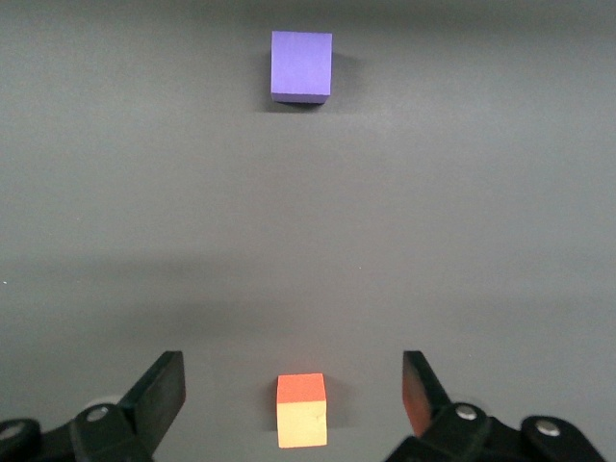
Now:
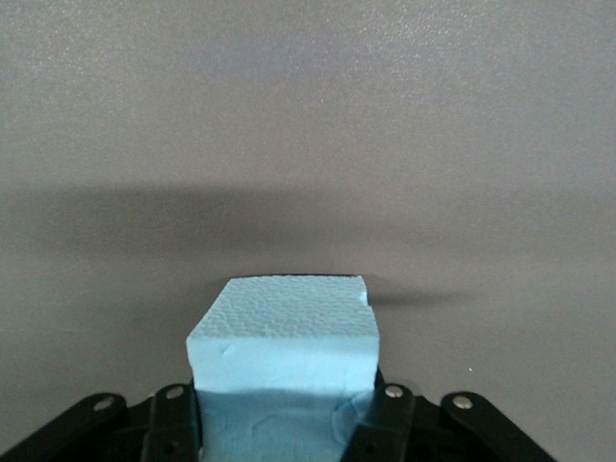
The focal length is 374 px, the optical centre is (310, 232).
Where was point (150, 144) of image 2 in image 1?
[237, 183]
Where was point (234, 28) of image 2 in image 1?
[267, 145]
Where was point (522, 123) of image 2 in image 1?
[367, 174]
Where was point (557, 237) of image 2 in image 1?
[385, 214]
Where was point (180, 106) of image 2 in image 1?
[248, 170]
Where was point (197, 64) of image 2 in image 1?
[255, 156]
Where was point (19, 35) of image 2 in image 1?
[196, 148]
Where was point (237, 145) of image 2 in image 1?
[268, 183]
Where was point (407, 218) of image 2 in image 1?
[329, 208]
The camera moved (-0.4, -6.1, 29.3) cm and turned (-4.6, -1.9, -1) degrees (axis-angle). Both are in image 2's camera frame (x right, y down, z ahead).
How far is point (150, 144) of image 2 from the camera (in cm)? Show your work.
Match in image 1: (237, 183)
Lens distortion: small
Corrected for the turn = (237, 183) rotated by (4.6, 1.9, 1) degrees = (250, 151)
Disparity in x = 250 - 150 = 100 px
Pixels from centre = 250 - 310 = -60 px
Depth = (focal length * move right - pixels from centre * move ahead) / disparity = (374 * (-0.4) - (-60) * 29.3) / 100 = (-149.6 - (-1758)) / 100 = 1608.4 / 100 = 16.1 cm
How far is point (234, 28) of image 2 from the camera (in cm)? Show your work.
Match in image 1: (267, 145)
Lens distortion: small
Corrected for the turn = (267, 145) rotated by (4.6, 1.9, 1) degrees = (281, 112)
Disparity in y = 112 - 28 = 84 px
Pixels from centre = 112 - 232 = -120 px
Depth = (focal length * move down - pixels from centre * move ahead) / disparity = (374 * (-6.1) - (-120) * 29.3) / 84 = (-2281.4 - (-3516)) / 84 = 1234.6 / 84 = 14.7 cm
